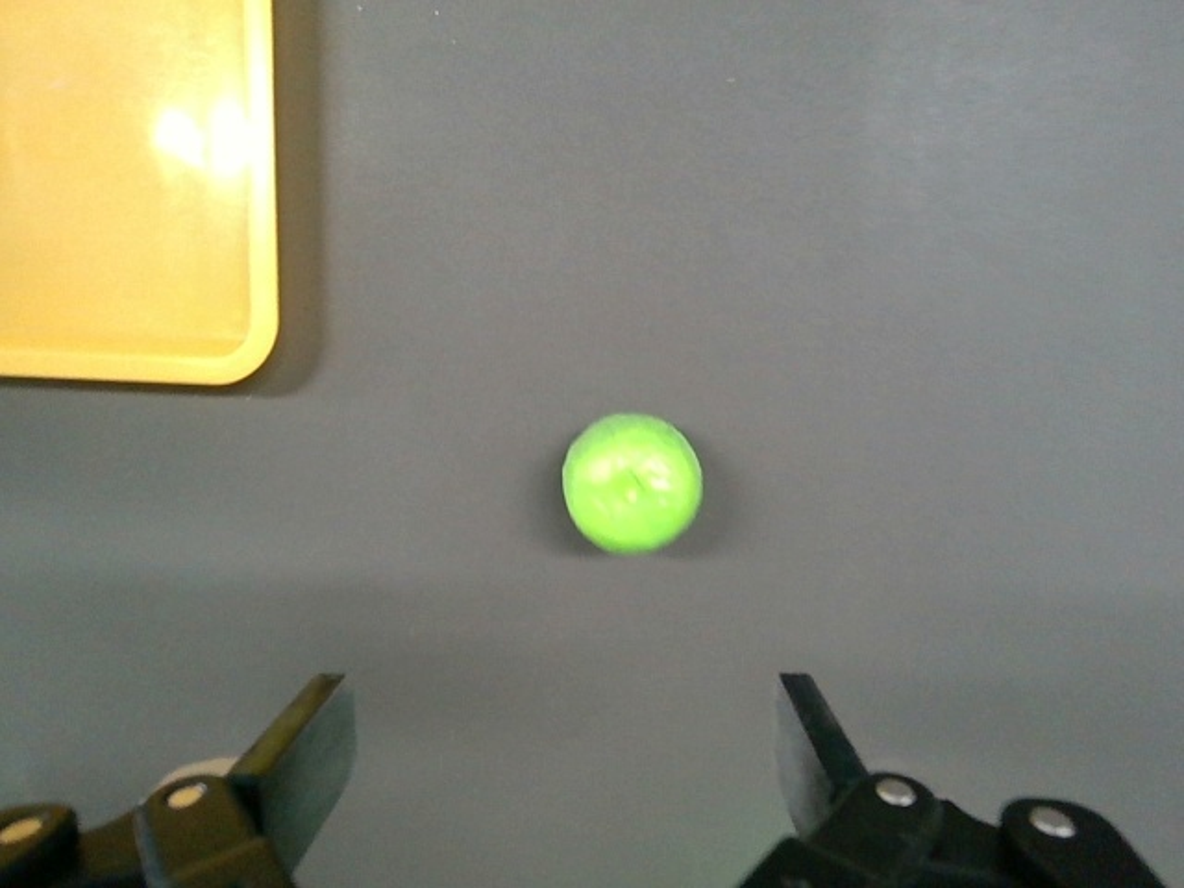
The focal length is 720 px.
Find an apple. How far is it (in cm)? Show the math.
Location: (633, 483)
Edge pixels: (561, 483), (702, 483)
Size in pixels = 702 - 561 = 141 px
Physical size ~ 7.1 cm
Depth = focal length * physical size / size in pixels = 720 * 7.1 / 141 = 36.3 cm
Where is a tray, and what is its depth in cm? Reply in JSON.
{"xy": [130, 184], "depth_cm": 40.5}
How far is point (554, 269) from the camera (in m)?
0.406
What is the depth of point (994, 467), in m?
0.412
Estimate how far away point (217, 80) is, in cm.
39.6
